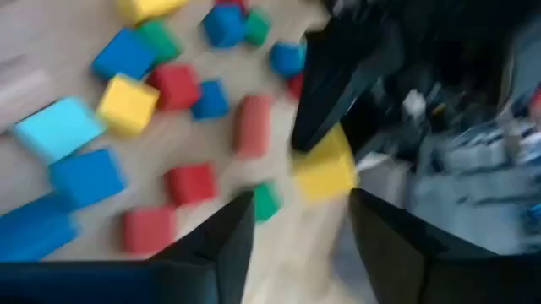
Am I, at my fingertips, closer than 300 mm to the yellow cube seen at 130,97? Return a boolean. true
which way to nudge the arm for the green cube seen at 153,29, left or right left
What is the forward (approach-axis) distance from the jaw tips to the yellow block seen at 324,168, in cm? 3.8 cm
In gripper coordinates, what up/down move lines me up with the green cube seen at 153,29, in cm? up by 7.2 cm
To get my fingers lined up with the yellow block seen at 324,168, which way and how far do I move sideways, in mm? right by 17 mm
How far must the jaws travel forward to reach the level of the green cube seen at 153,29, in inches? 5.7 in
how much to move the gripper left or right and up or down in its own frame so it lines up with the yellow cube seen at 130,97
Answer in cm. left by 10.8 cm, then up by 2.6 cm
